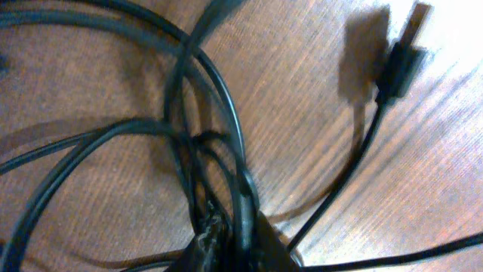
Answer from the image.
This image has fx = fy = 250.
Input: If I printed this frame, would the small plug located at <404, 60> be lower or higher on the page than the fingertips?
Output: higher
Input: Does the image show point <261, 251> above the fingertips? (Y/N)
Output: N
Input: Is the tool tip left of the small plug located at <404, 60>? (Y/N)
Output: Y
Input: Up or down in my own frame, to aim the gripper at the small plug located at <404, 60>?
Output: up
